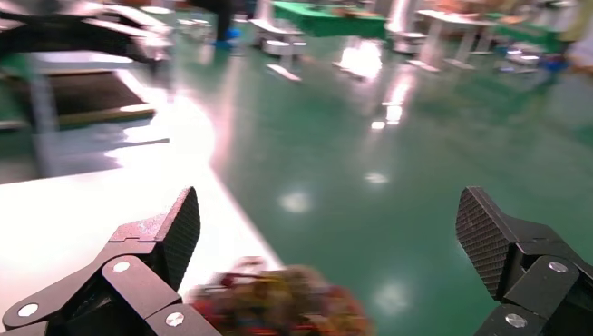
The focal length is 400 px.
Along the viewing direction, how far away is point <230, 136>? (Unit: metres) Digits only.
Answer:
2.811
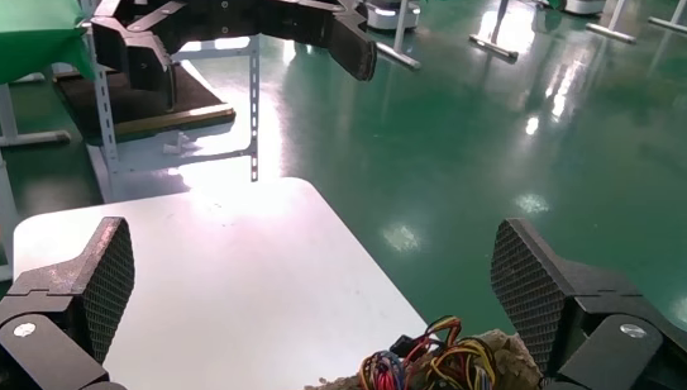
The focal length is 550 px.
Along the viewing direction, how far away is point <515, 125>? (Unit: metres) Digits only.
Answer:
3.153
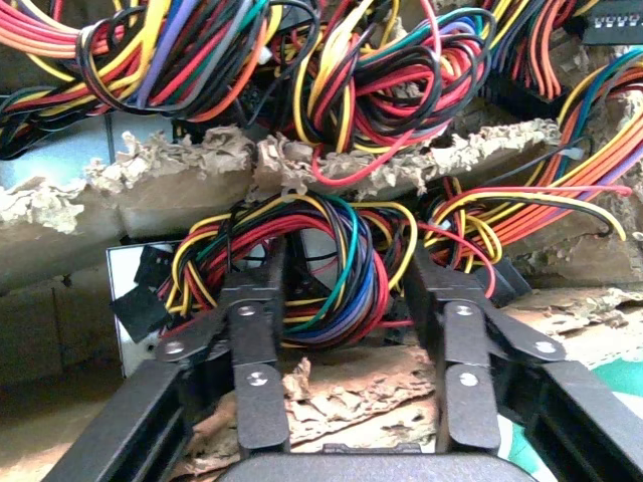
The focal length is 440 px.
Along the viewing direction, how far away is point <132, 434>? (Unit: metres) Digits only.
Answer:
0.071
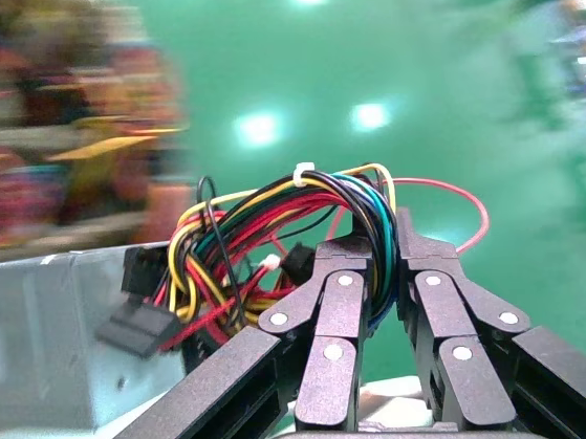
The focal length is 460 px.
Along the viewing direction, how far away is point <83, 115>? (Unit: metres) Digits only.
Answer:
0.336
